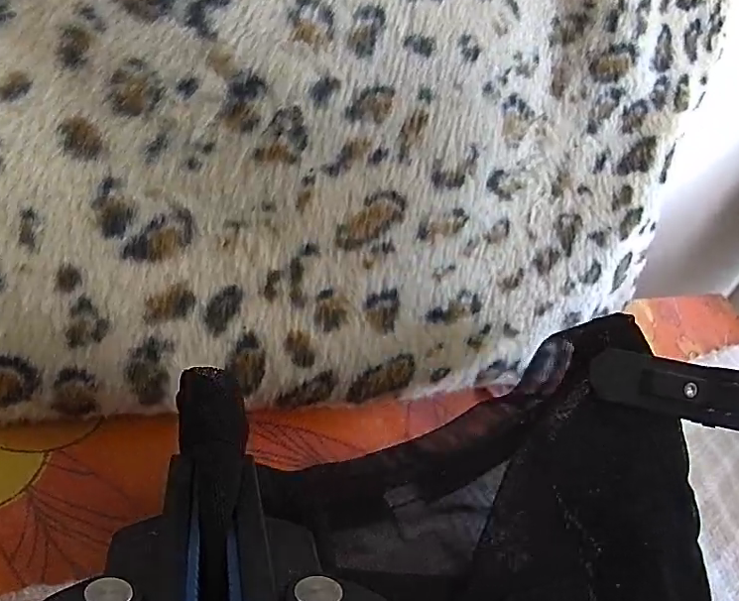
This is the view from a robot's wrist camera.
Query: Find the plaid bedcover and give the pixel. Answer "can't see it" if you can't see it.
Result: can't see it
